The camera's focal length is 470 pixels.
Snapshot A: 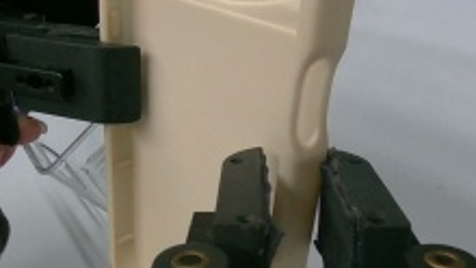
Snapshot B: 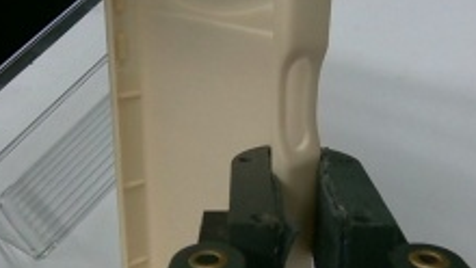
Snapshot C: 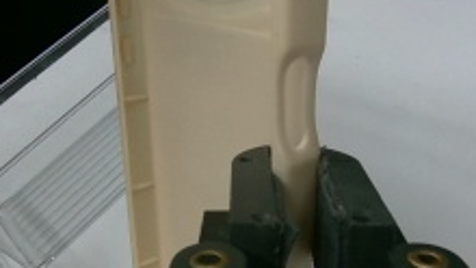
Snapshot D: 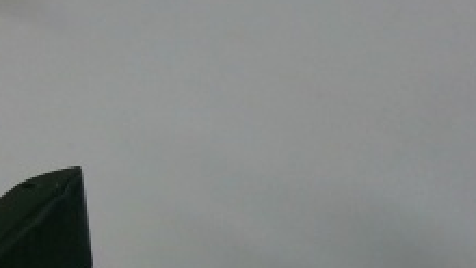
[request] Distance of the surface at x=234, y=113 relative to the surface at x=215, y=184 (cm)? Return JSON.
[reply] {"value_cm": 4.2}
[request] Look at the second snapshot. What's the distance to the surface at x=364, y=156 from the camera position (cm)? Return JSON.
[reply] {"value_cm": 25.2}
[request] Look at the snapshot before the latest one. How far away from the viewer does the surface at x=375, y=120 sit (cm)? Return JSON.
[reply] {"value_cm": 28.7}
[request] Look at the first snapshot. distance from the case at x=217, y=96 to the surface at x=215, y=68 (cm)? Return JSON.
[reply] {"value_cm": 0.8}
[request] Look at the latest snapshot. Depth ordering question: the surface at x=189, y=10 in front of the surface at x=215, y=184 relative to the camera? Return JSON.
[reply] {"value": false}
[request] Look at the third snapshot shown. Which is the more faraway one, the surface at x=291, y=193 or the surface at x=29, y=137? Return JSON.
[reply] {"value": "surface at x=29, y=137"}
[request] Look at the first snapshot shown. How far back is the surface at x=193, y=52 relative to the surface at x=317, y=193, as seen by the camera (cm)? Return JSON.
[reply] {"value_cm": 2.5}
